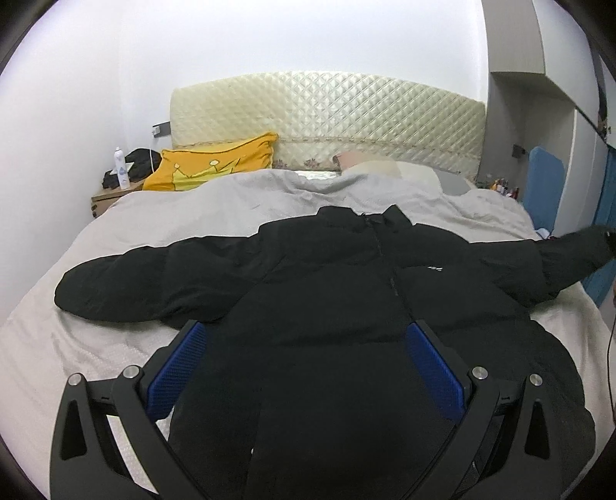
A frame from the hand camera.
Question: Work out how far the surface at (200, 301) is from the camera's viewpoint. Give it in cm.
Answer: About 28.7 centimeters.

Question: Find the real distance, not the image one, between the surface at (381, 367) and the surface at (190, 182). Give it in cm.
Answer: About 88.9 centimeters.

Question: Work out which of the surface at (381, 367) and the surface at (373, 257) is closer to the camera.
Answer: The surface at (381, 367).

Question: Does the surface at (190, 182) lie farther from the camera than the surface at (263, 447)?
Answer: Yes.

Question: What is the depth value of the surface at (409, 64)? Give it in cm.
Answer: About 81.5 centimeters.

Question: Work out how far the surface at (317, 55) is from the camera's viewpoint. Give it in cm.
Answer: About 84.0 centimeters.

